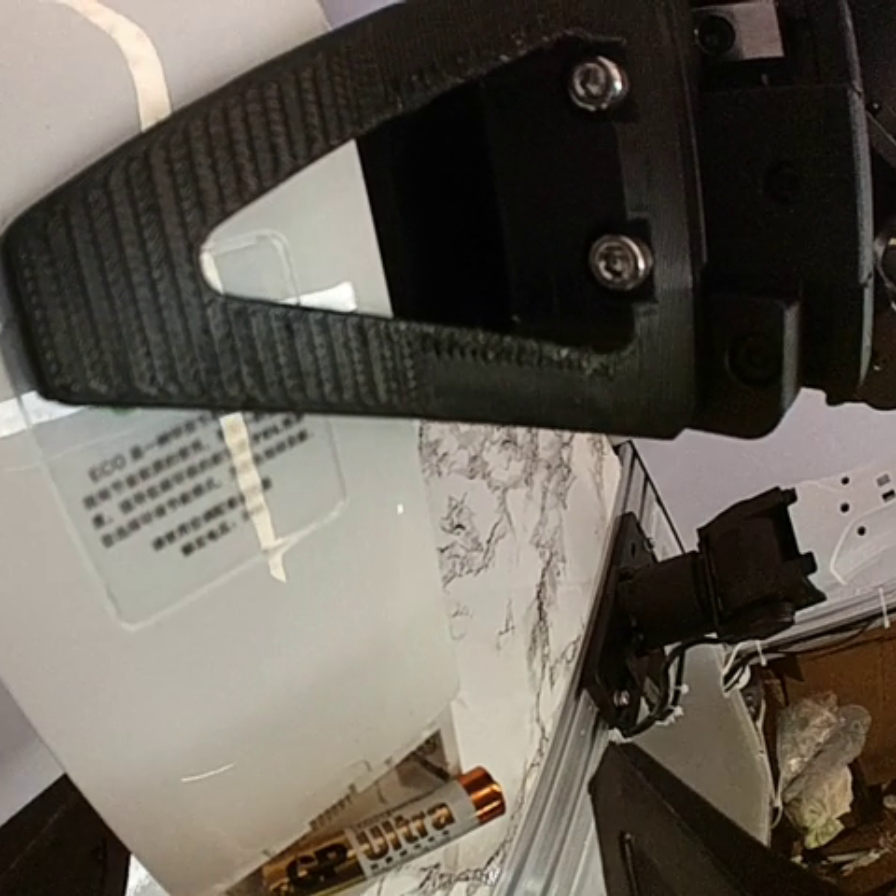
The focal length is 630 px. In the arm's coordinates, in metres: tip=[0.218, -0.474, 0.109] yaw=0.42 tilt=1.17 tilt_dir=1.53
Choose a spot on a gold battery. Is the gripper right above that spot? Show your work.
Gold battery: pixel (322, 867)
Where the gripper would land: (362, 788)
Error right in the picture ≈ -0.005 m
Error up in the picture ≈ -0.013 m
Picture right, in the arm's axes = (cos(yaw), sin(yaw)) = (cos(0.42), sin(0.42)) = (0.913, 0.408)
Picture up, in the arm's axes = (-sin(yaw), cos(yaw)) = (-0.408, 0.913)
Move = error right × picture right + error up × picture up = -0.005 × (0.913, 0.408) + (-0.013) × (-0.408, 0.913) = (0.001, -0.014) m
New position = tip + move = (0.218, -0.474) + (0.001, -0.014) = (0.219, -0.488) m
Distance to move = √(0.001² + (-0.014)²) = 0.014 m
Lined up (within 0.02 m)? 0.014 < 0.02, so yes
